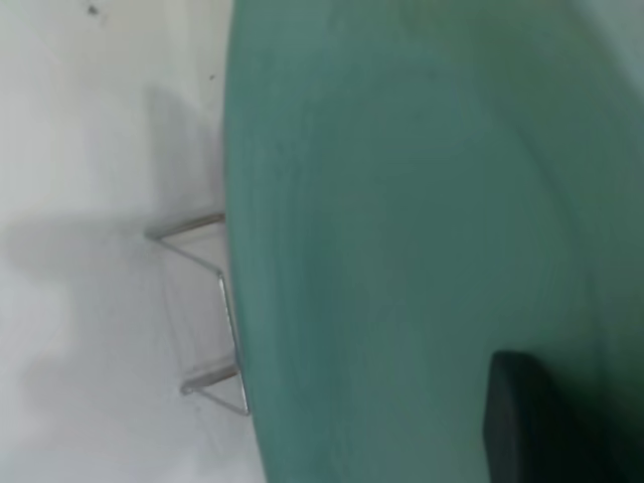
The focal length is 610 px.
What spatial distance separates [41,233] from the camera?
0.298m

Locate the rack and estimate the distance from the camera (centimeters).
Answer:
[214,377], 33.8 centimeters

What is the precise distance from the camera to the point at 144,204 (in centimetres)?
32.0

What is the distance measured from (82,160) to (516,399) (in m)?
0.261

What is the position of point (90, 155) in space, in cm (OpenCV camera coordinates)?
(-11.3, -4.6, 30.8)

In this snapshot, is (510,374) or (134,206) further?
(134,206)

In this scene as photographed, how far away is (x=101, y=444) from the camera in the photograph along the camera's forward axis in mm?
312

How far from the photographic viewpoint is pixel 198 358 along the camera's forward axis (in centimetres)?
33.4

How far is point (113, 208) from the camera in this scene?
31.3 centimetres

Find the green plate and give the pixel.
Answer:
(423, 222)

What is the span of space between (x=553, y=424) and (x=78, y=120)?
27.5 centimetres

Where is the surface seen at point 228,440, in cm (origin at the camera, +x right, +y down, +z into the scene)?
(-4.9, 10.8, 34.2)

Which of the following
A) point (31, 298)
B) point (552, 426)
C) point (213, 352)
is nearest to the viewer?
point (552, 426)

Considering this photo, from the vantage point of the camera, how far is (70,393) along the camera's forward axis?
1.001 ft

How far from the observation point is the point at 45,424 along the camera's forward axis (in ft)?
0.985

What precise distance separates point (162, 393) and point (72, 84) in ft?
0.539

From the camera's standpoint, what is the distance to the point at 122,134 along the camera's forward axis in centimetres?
31.5

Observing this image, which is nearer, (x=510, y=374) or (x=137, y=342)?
(x=510, y=374)

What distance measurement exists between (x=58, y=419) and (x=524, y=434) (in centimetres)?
26.7
